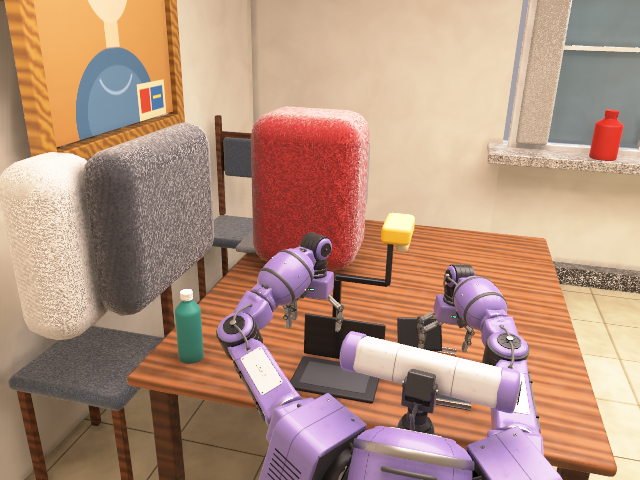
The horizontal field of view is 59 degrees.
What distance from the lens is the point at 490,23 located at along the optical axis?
3.69 m

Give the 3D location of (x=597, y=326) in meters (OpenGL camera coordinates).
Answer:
(1.742, -0.543, -3.539)

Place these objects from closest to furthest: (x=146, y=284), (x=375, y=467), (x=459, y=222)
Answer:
(x=375, y=467)
(x=146, y=284)
(x=459, y=222)

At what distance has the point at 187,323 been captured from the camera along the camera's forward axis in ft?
5.71

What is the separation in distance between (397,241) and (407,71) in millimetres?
2535

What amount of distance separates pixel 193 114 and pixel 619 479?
2856 millimetres

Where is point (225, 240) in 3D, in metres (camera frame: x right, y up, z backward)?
(-0.567, -0.003, -3.381)

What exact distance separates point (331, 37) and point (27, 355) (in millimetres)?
2852

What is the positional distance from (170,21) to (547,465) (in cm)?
249.9

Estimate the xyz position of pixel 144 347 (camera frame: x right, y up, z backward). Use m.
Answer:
(-0.709, -0.435, -2.278)

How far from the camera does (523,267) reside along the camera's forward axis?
100.37 inches

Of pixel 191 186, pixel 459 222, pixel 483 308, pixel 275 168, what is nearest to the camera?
pixel 483 308

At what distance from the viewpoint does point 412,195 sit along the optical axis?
4.24 m

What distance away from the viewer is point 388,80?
398.4 centimetres

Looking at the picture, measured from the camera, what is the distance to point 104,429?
2580 millimetres

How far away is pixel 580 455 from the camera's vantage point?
145.7cm

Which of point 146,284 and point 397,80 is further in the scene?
point 397,80

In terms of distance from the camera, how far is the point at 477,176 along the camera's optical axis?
160.14 inches

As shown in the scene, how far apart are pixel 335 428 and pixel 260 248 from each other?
1.37 metres

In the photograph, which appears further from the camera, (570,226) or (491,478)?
(570,226)

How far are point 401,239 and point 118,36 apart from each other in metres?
1.52

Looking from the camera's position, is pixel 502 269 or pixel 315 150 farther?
pixel 502 269

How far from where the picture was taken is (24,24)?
5.948 ft
